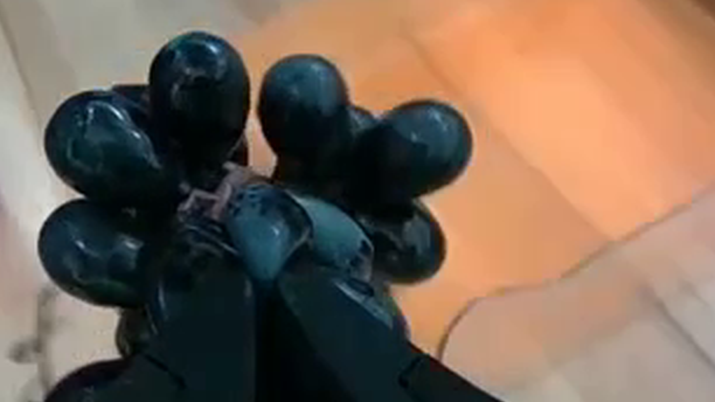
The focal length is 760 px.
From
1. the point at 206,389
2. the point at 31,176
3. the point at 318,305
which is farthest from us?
the point at 31,176

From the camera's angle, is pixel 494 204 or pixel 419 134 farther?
pixel 494 204

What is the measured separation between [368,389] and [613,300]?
31.8cm

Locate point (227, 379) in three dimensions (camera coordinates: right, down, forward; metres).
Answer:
(-0.012, 0.016, 0.069)

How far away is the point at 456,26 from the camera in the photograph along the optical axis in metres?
0.445

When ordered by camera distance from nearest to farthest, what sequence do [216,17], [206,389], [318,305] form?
1. [206,389]
2. [318,305]
3. [216,17]

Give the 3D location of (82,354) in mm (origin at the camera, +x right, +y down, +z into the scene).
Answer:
(-137, 77, 365)

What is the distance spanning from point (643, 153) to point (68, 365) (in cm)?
29.9

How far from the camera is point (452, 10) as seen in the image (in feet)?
1.443

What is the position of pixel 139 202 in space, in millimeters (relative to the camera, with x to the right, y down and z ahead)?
(-36, 0, 122)

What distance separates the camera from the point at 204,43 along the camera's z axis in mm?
124

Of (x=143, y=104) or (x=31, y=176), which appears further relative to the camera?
(x=31, y=176)

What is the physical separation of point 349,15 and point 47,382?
0.790ft

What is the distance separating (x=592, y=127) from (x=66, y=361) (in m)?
0.288

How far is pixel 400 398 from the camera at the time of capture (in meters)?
0.069

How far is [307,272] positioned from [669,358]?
294mm

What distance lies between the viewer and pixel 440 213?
0.391m

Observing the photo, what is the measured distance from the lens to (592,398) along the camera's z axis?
0.347 metres

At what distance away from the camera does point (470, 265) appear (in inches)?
14.85

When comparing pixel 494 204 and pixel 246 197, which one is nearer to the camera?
pixel 246 197

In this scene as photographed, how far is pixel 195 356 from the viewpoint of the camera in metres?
0.073

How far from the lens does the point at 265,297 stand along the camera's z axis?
94 millimetres

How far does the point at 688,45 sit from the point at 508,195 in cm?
12.7
